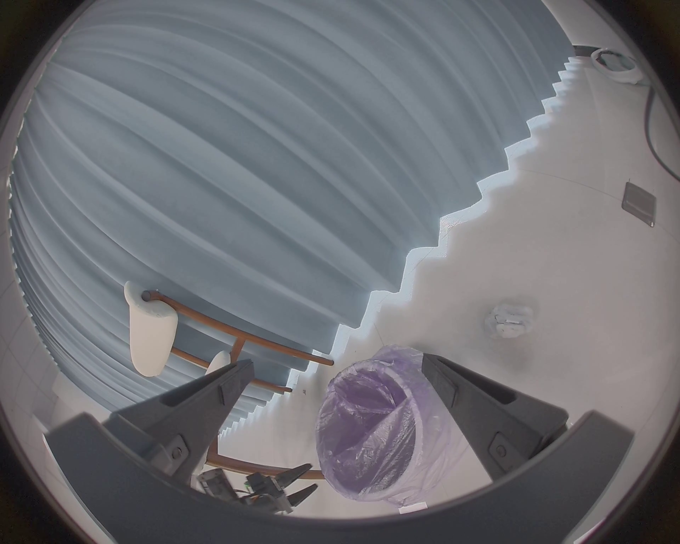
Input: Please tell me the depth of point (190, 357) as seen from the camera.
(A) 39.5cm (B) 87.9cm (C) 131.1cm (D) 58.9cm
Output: (D)
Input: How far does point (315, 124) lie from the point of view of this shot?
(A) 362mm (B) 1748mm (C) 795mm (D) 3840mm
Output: (A)
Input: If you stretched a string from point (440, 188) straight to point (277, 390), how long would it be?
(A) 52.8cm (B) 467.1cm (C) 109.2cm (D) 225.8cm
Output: (C)
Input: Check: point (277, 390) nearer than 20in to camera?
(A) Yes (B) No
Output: (B)
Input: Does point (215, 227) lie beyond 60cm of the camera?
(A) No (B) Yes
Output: (A)
